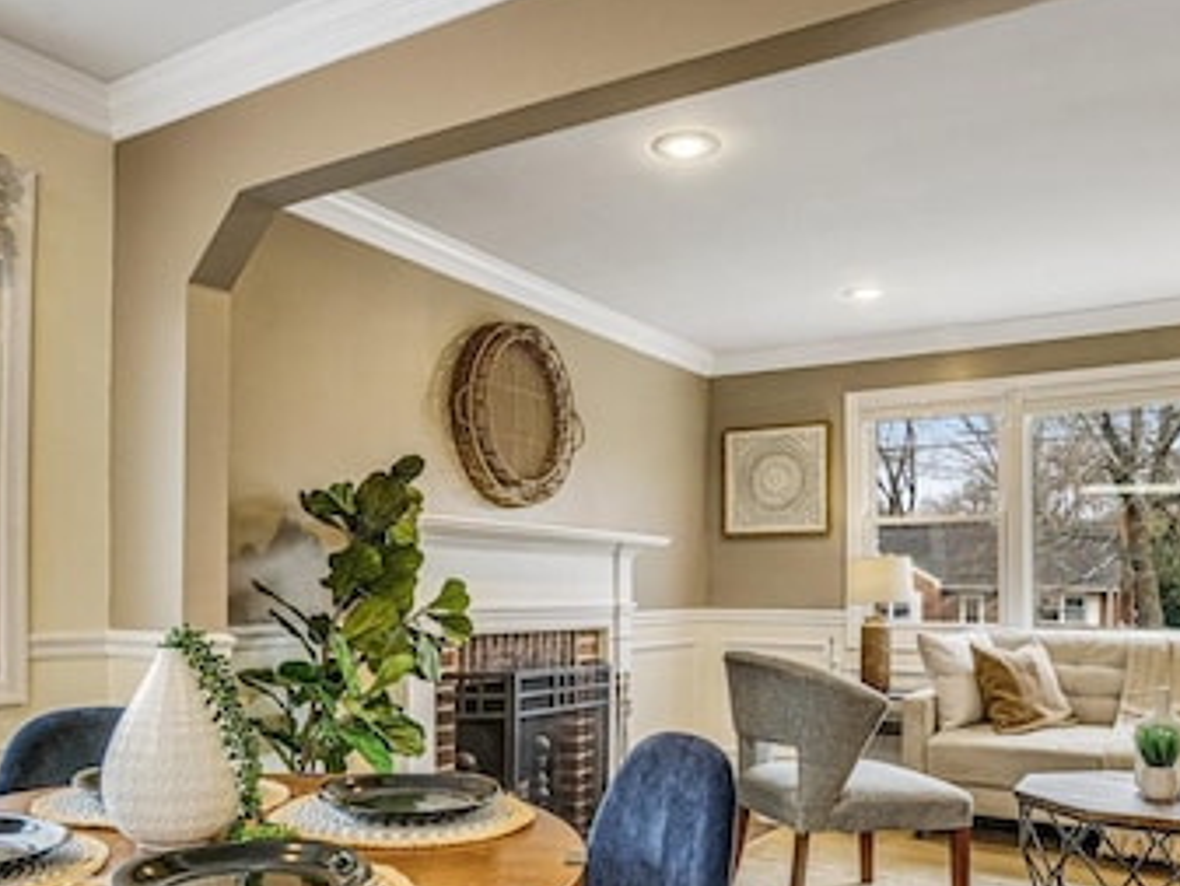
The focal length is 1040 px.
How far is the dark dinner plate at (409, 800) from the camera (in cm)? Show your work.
Edges: (320, 797), (500, 790)
Actual size: about 30.9 cm
Apparent size = sqrt((500 - 320)^2 + (797 - 790)^2) = 180 px
Distance = focal length * actual size / apparent size = 1040 * 30.9 / 180 = 178.5 cm
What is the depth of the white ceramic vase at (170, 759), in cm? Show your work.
Edges: (170, 645), (170, 848)
Actual size: about 27.9 cm
Apparent size = 848 - 645 = 203 px
Distance = focal length * actual size / apparent size = 1040 * 27.9 / 203 = 142.9 cm
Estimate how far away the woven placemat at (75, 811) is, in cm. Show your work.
Edges: (30, 800), (112, 824)
Actual size: about 14.3 cm
Apparent size = sqrt((112 - 30)^2 + (824 - 800)^2) = 85 px
Distance = focal length * actual size / apparent size = 1040 * 14.3 / 85 = 175.0 cm
